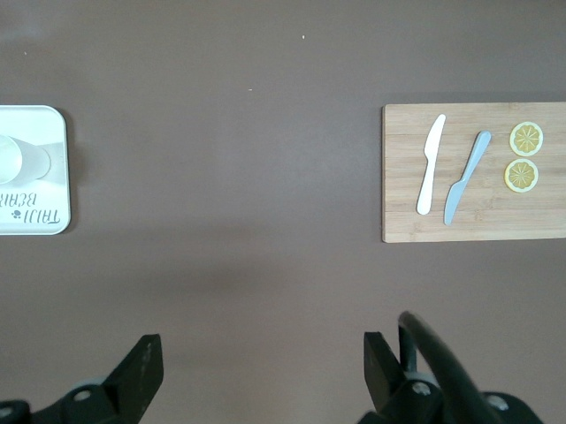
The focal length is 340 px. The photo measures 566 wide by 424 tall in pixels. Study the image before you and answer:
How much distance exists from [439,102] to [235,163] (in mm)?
373

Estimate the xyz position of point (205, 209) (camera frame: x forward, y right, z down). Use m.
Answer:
(0.603, -0.140, -0.006)

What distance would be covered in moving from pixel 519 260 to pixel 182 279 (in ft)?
2.011

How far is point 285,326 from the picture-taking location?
24.49 inches

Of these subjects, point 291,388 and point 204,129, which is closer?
point 204,129

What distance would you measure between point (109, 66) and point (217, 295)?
439 mm

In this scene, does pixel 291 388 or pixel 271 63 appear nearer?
pixel 271 63

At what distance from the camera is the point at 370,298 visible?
620mm

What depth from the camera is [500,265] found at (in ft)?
2.033

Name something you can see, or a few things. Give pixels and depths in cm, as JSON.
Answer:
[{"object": "tray", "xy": [55, 188], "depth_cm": 59.4}]

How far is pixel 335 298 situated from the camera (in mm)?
619

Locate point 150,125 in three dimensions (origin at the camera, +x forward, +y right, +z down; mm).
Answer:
(590, -232, -152)

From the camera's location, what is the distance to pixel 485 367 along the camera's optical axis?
2.081 ft

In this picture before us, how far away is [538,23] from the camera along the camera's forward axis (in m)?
0.586

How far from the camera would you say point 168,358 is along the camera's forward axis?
62.4 centimetres

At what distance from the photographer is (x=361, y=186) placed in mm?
604

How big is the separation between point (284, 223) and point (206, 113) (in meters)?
0.234
